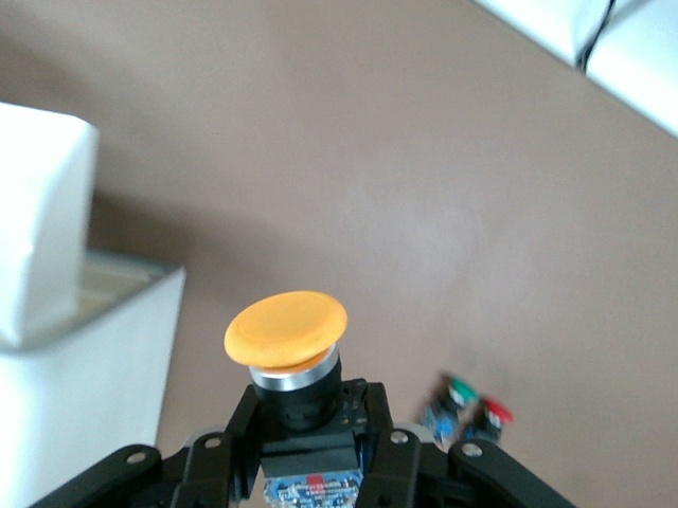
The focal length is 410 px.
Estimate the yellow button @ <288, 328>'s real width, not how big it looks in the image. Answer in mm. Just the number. 39
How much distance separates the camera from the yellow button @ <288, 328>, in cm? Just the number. 12.8
